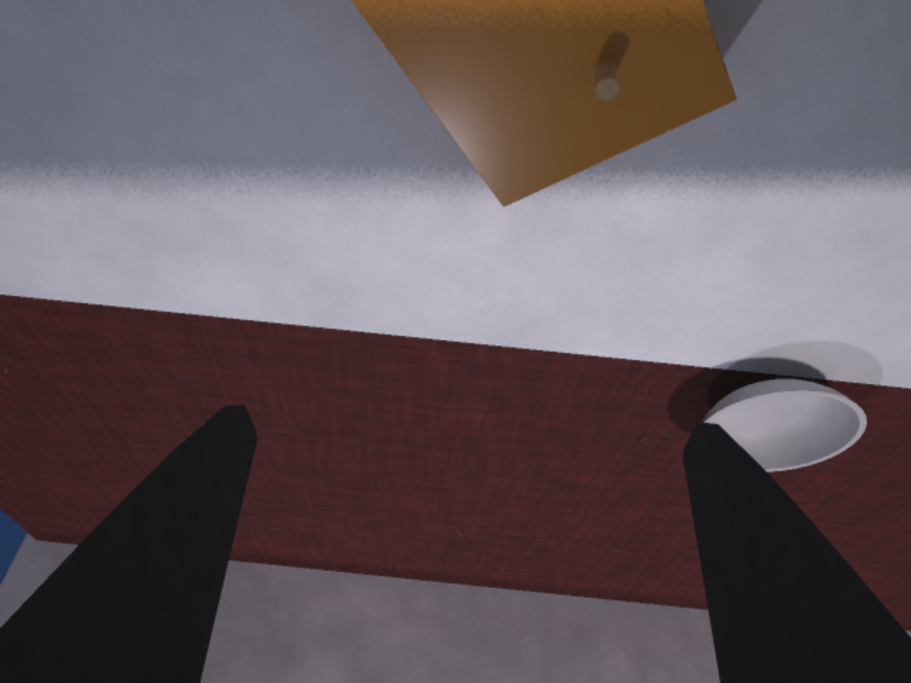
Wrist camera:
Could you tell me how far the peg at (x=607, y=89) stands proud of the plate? 0.4 inches.
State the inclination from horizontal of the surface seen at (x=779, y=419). 1 degree.
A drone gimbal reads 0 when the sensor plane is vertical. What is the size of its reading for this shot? 39 degrees.
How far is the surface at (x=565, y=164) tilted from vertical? 90 degrees.
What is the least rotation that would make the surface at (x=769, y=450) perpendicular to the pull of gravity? 51 degrees.
